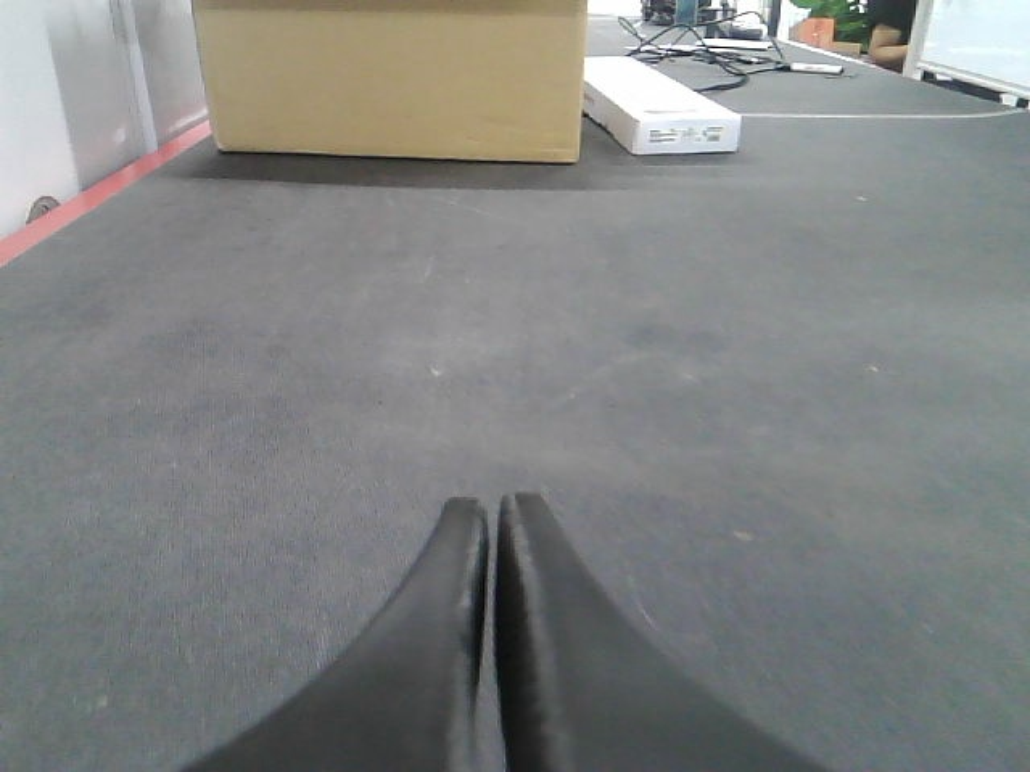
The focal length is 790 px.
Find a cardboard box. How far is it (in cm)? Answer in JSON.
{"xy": [395, 82], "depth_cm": 95.7}
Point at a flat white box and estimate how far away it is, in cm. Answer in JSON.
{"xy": [660, 113], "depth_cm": 105.0}
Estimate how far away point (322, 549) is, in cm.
35.7
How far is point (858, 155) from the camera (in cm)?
104.3
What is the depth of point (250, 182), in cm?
89.6
